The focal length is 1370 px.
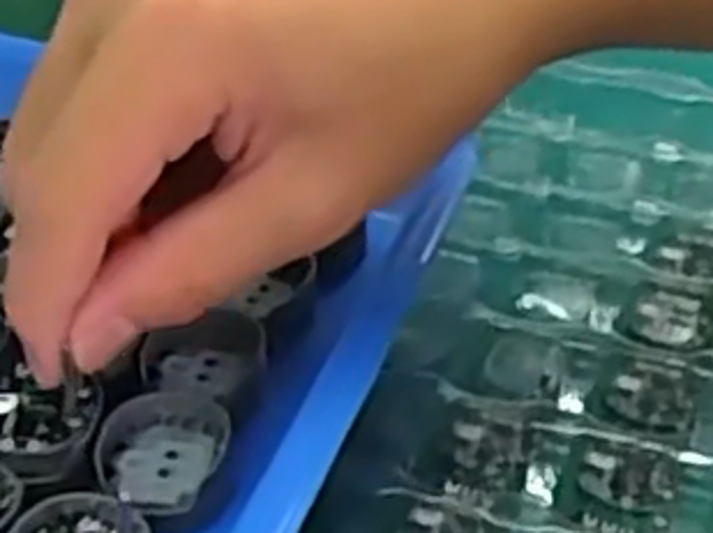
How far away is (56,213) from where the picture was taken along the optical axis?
0.24 metres

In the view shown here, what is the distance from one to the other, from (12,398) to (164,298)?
0.04 metres

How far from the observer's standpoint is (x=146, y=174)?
0.791 ft

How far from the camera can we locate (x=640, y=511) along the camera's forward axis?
0.991 feet

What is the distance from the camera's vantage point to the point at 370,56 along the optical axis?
0.24 m

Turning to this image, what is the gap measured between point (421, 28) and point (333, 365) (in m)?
0.07

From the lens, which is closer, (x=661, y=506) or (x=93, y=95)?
(x=93, y=95)

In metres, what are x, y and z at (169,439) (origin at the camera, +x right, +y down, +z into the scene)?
(-0.037, 0.035, 0.274)

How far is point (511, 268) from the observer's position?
14.36 inches

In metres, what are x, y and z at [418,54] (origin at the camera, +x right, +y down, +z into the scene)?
(0.011, -0.039, 0.249)

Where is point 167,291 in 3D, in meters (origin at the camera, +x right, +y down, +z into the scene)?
(-0.035, 0.005, 0.255)

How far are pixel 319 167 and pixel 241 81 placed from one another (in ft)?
0.07

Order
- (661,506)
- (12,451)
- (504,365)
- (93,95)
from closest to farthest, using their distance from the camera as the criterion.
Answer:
(93,95) → (12,451) → (661,506) → (504,365)

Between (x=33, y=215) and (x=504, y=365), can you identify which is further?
(x=504, y=365)

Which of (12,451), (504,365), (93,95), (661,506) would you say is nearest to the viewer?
(93,95)

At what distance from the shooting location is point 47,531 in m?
0.25

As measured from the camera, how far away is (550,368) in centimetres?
34.3

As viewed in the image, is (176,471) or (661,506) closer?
(176,471)

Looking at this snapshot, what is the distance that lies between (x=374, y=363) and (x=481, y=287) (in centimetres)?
10.1

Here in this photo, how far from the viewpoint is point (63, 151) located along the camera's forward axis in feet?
0.78

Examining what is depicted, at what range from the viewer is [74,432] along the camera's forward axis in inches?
10.46

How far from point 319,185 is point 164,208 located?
0.102ft

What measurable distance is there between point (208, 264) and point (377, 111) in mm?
42
